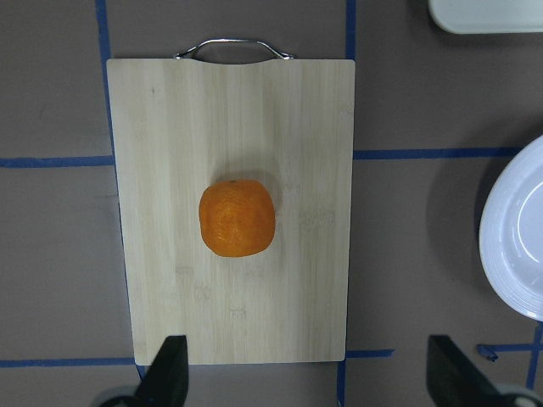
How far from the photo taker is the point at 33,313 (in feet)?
1.454

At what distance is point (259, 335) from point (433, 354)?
12.83 inches

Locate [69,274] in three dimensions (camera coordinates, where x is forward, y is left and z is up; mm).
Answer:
(434, 226, -76)

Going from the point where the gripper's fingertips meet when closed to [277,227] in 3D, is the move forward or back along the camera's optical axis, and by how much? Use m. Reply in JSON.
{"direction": "forward", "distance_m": 0.255}

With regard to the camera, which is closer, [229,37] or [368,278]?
[229,37]

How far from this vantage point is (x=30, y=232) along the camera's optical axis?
0.422 meters

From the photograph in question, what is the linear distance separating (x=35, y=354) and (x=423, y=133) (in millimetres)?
503

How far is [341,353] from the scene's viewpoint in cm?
45.6

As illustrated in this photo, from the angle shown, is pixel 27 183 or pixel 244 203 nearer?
pixel 244 203

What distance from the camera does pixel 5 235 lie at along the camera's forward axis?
0.421m

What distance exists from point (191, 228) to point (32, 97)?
20.4 centimetres

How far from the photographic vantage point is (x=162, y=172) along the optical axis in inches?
15.65

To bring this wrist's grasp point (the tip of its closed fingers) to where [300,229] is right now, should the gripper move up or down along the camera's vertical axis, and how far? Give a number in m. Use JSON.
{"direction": "up", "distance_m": 0.032}

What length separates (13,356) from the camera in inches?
17.90

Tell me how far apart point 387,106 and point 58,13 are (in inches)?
13.17

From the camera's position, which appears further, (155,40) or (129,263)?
(129,263)

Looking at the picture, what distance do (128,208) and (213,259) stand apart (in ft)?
0.336

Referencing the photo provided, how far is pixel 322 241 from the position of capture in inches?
16.56

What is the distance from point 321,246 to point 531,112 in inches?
10.31

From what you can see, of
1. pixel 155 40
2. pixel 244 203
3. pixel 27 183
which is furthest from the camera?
pixel 27 183

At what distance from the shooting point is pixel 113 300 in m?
0.443

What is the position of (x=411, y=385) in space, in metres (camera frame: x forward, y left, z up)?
(0.483, -0.169, -0.222)

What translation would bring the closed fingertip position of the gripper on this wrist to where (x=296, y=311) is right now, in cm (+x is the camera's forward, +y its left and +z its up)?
(27.8, -1.3, -6.1)

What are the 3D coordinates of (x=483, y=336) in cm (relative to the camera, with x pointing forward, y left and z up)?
(47.1, -25.1, -15.7)

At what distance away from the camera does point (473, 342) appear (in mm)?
472

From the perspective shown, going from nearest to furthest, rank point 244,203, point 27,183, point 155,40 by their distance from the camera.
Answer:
1. point 244,203
2. point 155,40
3. point 27,183

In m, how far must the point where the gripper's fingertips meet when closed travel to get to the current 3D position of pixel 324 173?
0.263
